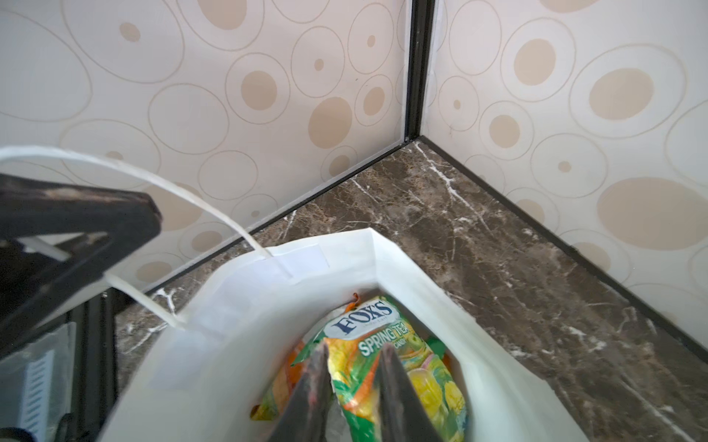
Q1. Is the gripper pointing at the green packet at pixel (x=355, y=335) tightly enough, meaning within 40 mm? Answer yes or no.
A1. No

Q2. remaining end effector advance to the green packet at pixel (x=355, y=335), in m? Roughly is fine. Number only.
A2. 0.09

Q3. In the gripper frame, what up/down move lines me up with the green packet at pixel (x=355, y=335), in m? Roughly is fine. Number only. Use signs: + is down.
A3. 0.10

